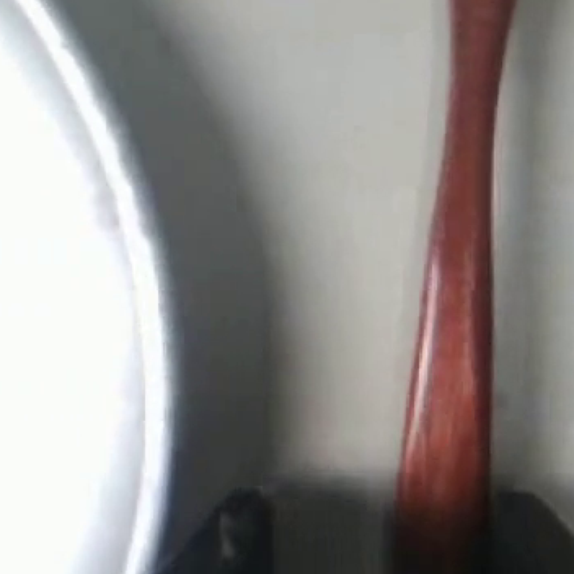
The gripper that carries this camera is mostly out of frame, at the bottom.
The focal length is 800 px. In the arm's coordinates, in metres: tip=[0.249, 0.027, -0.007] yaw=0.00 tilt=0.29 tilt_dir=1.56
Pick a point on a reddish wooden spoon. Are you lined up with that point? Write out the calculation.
Reddish wooden spoon: at (445, 465)
Where the gripper would land: (387, 545)
Gap right in the image ~ 0.008 m
Gap up in the image ~ 0.013 m
Image right, in the arm's axes = (cos(yaw), sin(yaw)) = (cos(0.00), sin(0.00)) = (1.000, 0.000)
Image up, in the arm's axes = (-sin(yaw), cos(yaw)) = (0.000, 1.000)
Move = gap right * image right + gap up * image up = 0.008 * (1.000, 0.000) + 0.013 * (0.000, 1.000) = (0.008, 0.013) m
New position = tip + move = (0.249, 0.027) + (0.008, 0.013) = (0.257, 0.040) m
Length of the move = sqrt(0.008**2 + 0.013**2) = 0.015 m
Lined up (within 0.02 m)? 0.015 < 0.02, so yes
